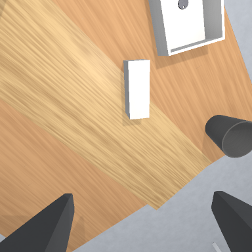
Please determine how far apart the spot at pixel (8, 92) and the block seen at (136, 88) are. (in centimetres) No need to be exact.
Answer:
I'd say 26 cm.
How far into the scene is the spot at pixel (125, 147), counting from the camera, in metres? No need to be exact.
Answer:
Approximately 0.47 m.
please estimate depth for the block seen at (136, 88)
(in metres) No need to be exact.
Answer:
It's about 0.37 m away.
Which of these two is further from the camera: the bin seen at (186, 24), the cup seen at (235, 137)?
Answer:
The cup, I'd say.
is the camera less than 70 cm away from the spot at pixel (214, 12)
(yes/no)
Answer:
Yes
